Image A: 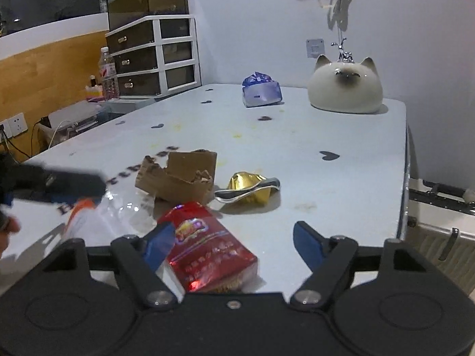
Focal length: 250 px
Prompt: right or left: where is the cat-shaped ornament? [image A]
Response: right

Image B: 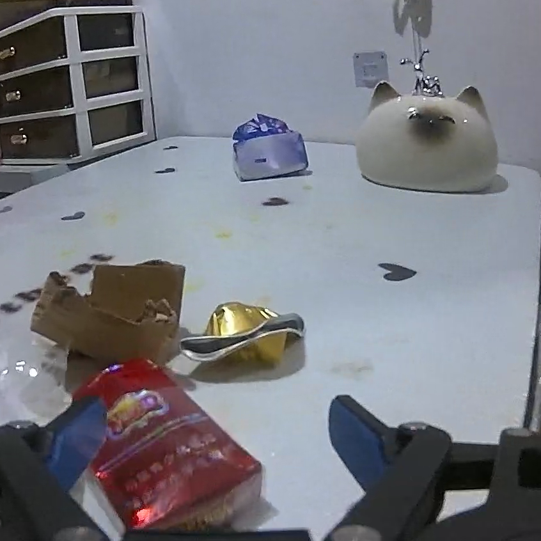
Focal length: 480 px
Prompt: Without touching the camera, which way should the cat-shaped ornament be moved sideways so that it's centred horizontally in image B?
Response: left

